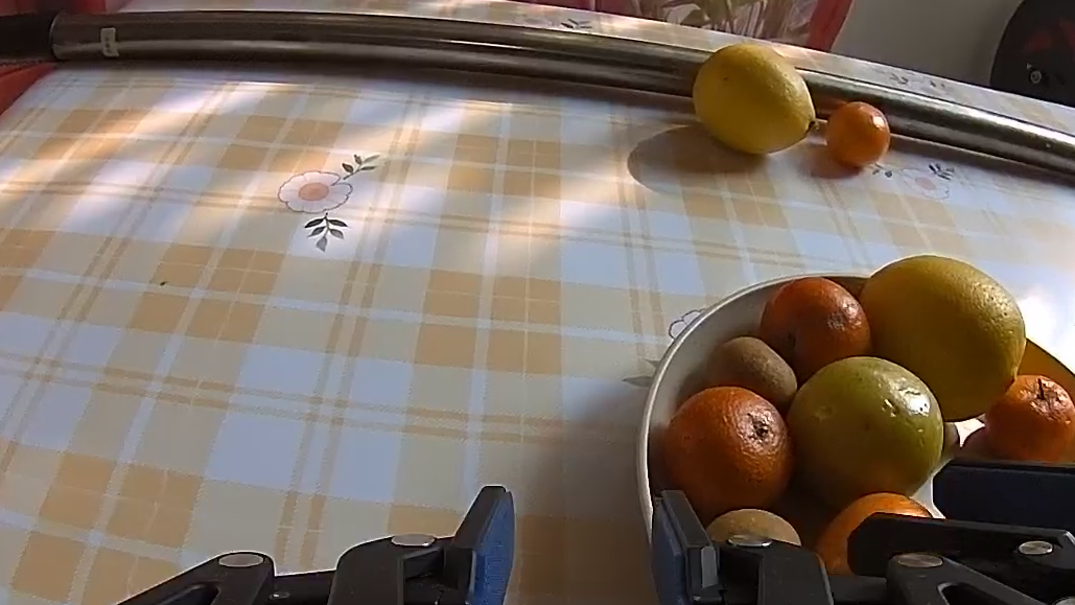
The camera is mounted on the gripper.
(1) Tell me if the orange located at (728, 456) would slide into a 8 centimetres opening without touching the sides.
A) No
B) Yes
Solution: B
(2) Tell me if the lemon located at (751, 97) would slide into a 2.7 centimetres opening without touching the sides.
A) No
B) Yes
Solution: A
(3) Depth of the lemon located at (751, 97) from the viewer?
A) 36.5 centimetres
B) 379.4 centimetres
C) 79.7 centimetres
D) 173.9 centimetres
Solution: A
(4) distance from camera to the orange located at (728, 456)?
A) 20.4 centimetres
B) 10.0 centimetres
Solution: A
